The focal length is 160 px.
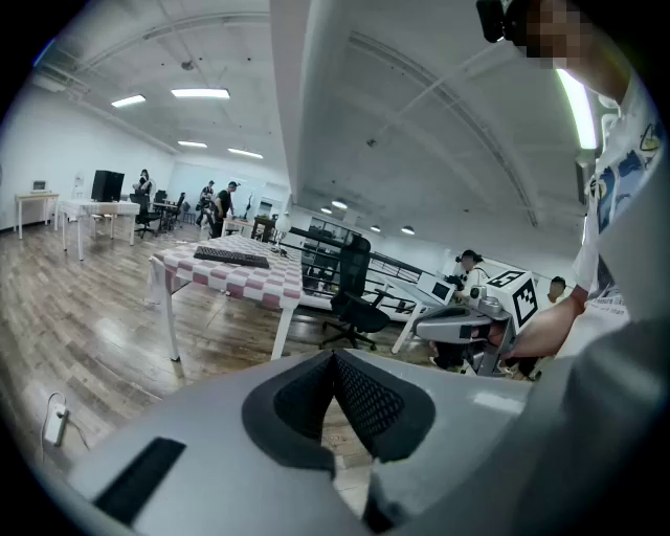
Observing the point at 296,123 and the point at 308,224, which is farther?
the point at 308,224

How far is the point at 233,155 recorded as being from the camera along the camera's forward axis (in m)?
5.036

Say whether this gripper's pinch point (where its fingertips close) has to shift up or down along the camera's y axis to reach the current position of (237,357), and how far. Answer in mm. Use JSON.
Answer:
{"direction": "down", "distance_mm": 667}

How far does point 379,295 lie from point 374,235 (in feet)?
24.765

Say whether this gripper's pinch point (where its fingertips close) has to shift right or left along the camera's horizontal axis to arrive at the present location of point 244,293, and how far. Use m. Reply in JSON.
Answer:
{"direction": "left", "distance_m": 0.446}

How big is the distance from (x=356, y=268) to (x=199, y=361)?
1665 millimetres

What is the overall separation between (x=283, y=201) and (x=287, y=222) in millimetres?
5699

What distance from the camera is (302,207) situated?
807.1cm

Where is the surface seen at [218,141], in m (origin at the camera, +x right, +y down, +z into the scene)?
(-4.729, -5.201, 4.569)

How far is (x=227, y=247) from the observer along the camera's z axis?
41.66 inches

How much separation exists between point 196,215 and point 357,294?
7224 millimetres

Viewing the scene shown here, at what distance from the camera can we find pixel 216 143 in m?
4.598

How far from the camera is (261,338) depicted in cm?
139.3

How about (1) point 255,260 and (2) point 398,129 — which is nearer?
(1) point 255,260

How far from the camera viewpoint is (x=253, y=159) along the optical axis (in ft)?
17.437

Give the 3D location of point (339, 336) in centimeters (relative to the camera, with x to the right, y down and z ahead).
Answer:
(6.3, 76.6, 170.7)

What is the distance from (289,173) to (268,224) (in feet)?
7.417

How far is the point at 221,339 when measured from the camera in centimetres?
116.7

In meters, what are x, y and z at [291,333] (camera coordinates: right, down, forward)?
(-0.470, 0.717, 1.656)

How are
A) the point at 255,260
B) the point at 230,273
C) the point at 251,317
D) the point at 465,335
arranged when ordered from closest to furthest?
the point at 465,335 → the point at 230,273 → the point at 255,260 → the point at 251,317

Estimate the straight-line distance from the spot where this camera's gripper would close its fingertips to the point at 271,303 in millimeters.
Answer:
730

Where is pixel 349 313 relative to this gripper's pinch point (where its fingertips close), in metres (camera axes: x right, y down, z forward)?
(0.131, 0.362, 1.326)

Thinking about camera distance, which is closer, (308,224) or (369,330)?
(369,330)

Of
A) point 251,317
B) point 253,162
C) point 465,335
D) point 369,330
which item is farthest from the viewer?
point 253,162

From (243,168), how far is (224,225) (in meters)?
4.072

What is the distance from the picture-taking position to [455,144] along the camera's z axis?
209.6 cm

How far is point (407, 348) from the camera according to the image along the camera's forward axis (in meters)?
2.038
